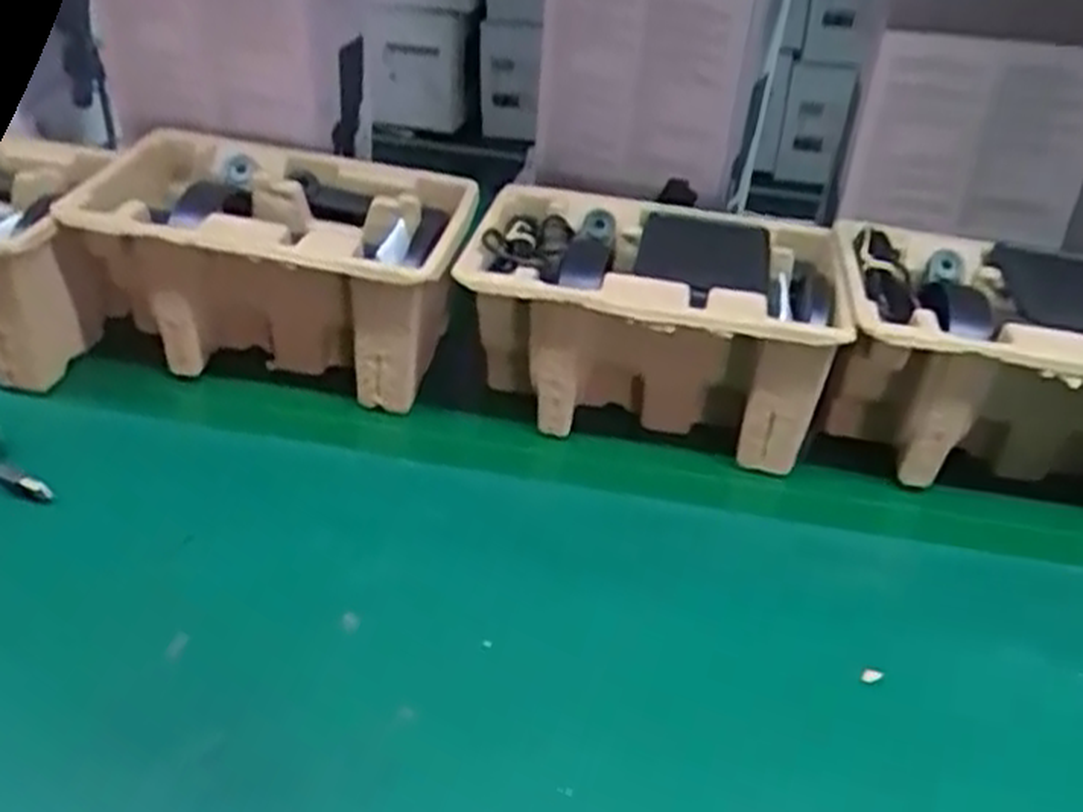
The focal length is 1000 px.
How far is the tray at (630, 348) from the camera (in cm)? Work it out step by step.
Edges: (453, 272), (855, 338)
Actual size: about 25.9 cm
Size in the image = sqrt((855 - 453)^2 + (338 - 272)^2) = 407 px
Distance from the camera = focal length * actual size / size in the image = 1000 * 25.9 / 407 = 63.6 cm
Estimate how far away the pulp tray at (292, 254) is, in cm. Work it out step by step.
Edges: (53, 214), (451, 284)
Actual size: about 26.6 cm
Size in the image = sqrt((451 - 53)^2 + (284 - 214)^2) = 404 px
Distance from the camera = focal length * actual size / size in the image = 1000 * 26.6 / 404 = 65.8 cm
